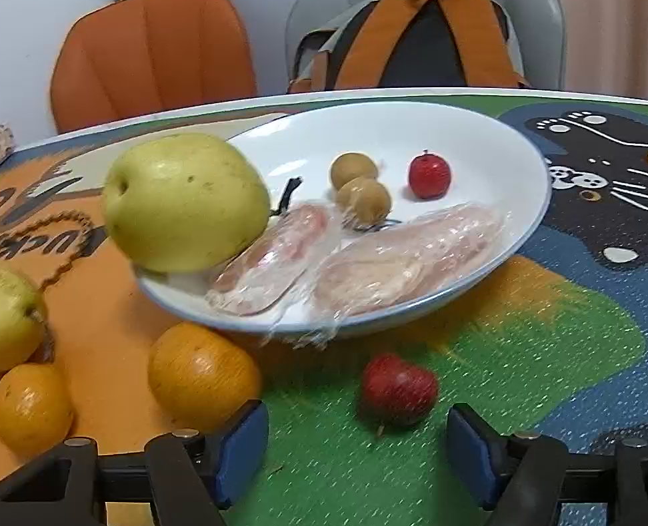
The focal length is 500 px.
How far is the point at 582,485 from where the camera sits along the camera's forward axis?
8.1 cm

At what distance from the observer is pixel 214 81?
102.5cm

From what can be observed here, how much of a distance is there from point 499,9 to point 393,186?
0.516m

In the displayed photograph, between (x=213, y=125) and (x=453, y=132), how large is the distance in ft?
0.904

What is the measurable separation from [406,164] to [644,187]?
5.93 inches

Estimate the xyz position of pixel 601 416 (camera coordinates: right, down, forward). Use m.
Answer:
(0.099, 0.054, 0.152)

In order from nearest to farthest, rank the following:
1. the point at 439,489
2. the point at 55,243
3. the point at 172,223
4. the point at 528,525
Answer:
1. the point at 528,525
2. the point at 439,489
3. the point at 172,223
4. the point at 55,243

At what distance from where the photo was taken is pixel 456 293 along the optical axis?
6.50 inches

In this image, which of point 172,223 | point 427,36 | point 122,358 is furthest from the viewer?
point 427,36

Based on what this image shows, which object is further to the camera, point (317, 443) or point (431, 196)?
point (431, 196)

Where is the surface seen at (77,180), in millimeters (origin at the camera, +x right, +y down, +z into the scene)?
(-249, -86, 455)

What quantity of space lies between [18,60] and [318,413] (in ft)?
3.604

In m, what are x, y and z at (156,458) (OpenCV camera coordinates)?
(-0.032, 0.036, 0.085)

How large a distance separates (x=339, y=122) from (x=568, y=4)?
4.180 feet

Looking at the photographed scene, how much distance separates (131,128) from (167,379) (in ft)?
1.534

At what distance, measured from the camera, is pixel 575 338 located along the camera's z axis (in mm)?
183

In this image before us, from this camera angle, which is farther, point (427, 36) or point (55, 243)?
point (427, 36)

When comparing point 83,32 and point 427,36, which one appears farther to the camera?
point 83,32

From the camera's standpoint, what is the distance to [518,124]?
0.352m

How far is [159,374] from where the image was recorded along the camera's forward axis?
16.9 cm

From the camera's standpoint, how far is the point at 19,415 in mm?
170

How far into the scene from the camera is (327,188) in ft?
0.975

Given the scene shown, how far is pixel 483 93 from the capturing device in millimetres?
417
